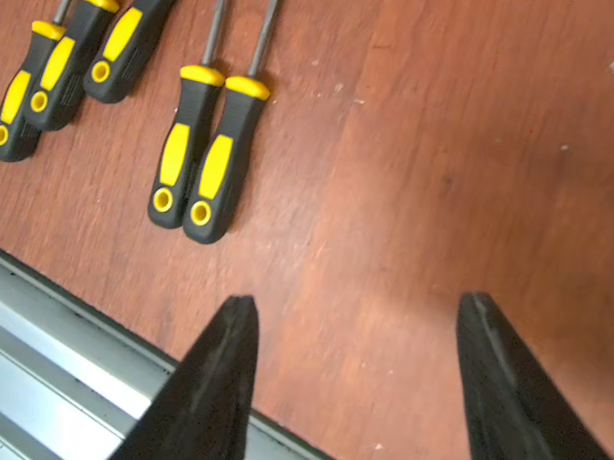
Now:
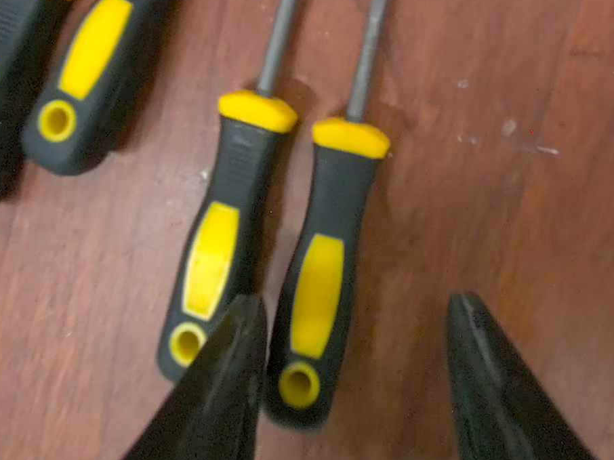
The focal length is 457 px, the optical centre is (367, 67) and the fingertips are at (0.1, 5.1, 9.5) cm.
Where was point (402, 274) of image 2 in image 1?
[277, 170]
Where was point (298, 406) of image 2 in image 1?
[198, 224]
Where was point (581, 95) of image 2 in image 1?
[378, 70]
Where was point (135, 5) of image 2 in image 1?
[144, 14]
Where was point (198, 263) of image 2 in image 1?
[168, 155]
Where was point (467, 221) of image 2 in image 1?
[313, 140]
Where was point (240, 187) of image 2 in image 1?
[191, 115]
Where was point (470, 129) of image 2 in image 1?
[317, 88]
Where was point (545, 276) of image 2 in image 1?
[354, 173]
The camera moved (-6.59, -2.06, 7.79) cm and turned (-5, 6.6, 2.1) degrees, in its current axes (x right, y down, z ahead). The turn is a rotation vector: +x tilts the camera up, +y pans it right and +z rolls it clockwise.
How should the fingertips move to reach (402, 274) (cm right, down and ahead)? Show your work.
Same point in image 1: (277, 170)
Lens distortion: small
With the camera's turn undone = (277, 170) rotated by (5, -6.6, -2.1) degrees = (226, 135)
Disparity in x = 226 − 402 = -176 px
Pixels from centre = 226 − 367 = -141 px
Depth = (focal length × move right − pixels from centre × move ahead) / disparity = (457 × (-6.59) − (-141) × 7.79) / (-176) = (-3011.63 − (-1098.39)) / (-176) = -1913.24 / (-176) = 10.9 cm
Right of the camera ≈ 0.8 cm
Down from the camera ≈ 4.6 cm
Offset = (right, down, depth) − fingertips = (0.8, 4.6, 10.9) − (0.1, 5.1, 9.5) = (0.7, -0.5, 1.4) cm
Between the fingers? maybe
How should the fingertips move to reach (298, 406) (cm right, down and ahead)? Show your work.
Same point in image 1: (198, 224)
Lens distortion: small
With the camera's turn undone = (198, 224) rotated by (5, -6.6, -2.1) degrees = (146, 194)
Disparity in y = 194 − 406 = -212 px
Pixels from centre = 194 − 67 = 127 px
Depth = (focal length × move down − pixels from centre × move ahead) / disparity = (457 × (-2.06) − 127 × 7.79) / (-212) = (-941.42 − 989.33) / (-212) = -1930.75 / (-212) = 9.1 cm
Right of the camera ≈ -1.4 cm
Down from the camera ≈ 6.3 cm
Offset = (right, down, depth) − fingertips = (-1.4, 6.3, 9.1) − (0.1, 5.1, 9.5) = (-1.5, 1.2, -0.4) cm
Between the fingers? yes
